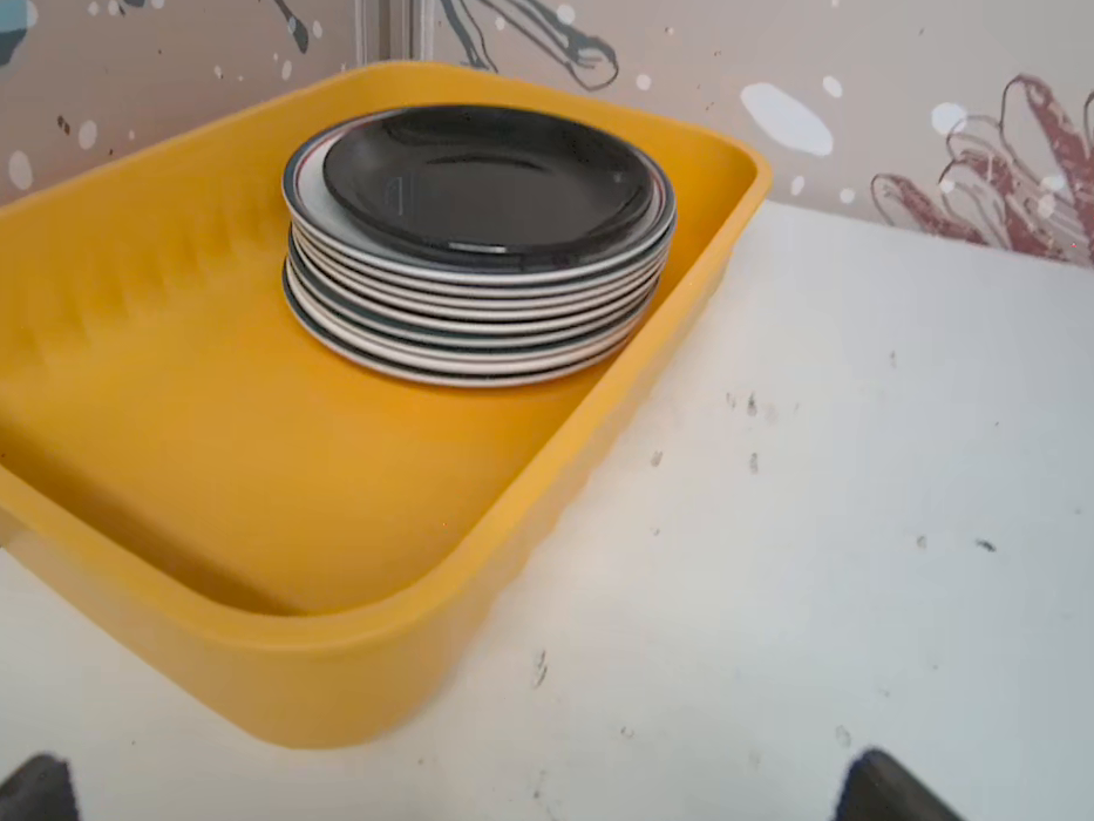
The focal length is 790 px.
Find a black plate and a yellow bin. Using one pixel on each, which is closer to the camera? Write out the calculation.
Black plate: at (493, 187), depth ≈ 36.8 cm
Yellow bin: at (289, 514), depth ≈ 28.8 cm
Depths: 28.8 < 36.8
Closer: yellow bin
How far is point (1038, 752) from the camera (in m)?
0.231
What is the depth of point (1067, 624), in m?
0.267
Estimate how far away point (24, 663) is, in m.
0.237
